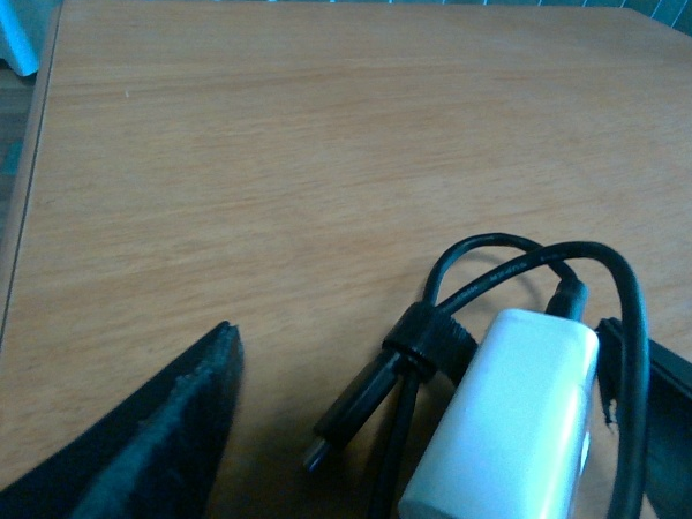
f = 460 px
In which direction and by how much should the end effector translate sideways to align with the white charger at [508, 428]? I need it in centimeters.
1.5 to the right
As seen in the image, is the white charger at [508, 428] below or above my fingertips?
below
